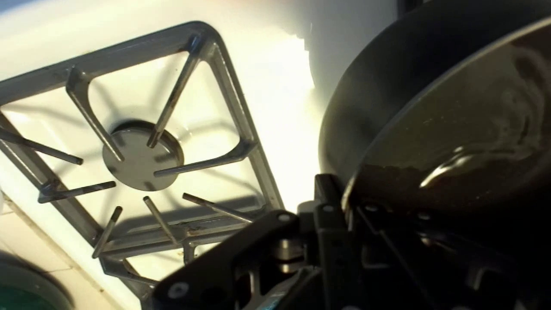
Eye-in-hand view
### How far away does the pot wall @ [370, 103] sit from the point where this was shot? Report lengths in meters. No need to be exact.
The pot wall @ [370, 103] sits about 0.13 m away.

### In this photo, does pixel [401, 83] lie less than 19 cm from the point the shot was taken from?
Yep

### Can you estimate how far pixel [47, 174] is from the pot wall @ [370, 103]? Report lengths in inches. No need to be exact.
The distance is about 15 in.

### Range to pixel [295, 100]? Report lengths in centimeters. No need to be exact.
Maybe 29 cm.

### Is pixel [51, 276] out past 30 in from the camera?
Nope

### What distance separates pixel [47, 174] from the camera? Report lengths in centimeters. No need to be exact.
36 cm from the camera.

